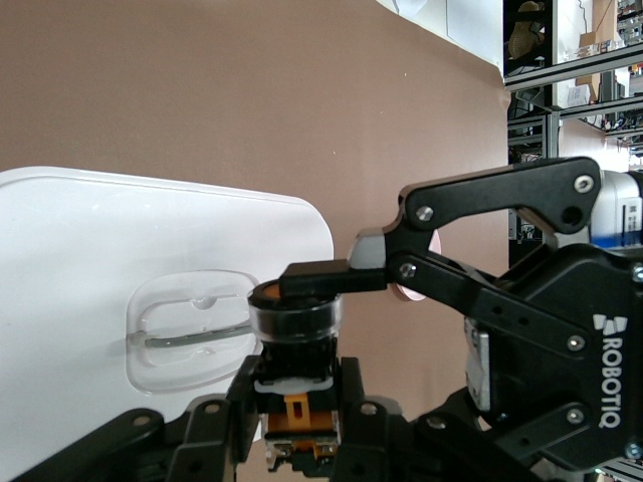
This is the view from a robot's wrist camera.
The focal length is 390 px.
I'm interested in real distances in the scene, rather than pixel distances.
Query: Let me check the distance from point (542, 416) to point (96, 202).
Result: about 277 mm
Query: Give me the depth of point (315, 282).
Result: about 135 mm
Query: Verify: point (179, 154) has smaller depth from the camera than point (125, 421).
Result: no
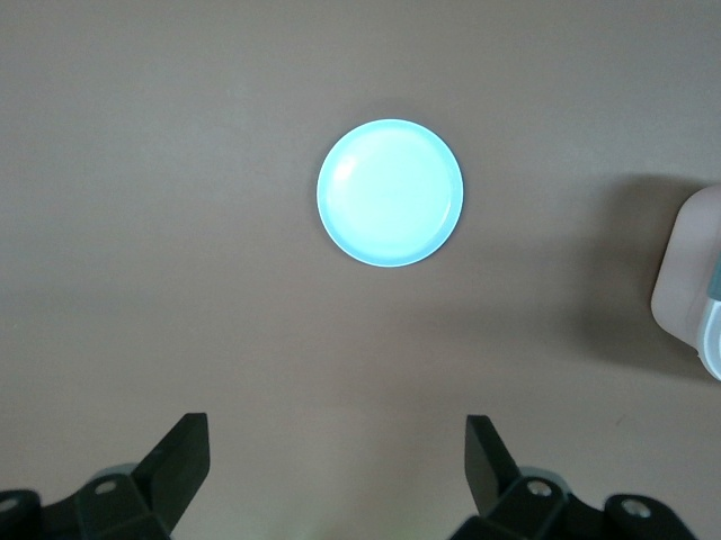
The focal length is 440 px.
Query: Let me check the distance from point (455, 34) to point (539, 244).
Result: about 285 mm
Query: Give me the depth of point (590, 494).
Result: about 636 mm
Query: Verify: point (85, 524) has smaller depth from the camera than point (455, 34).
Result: yes
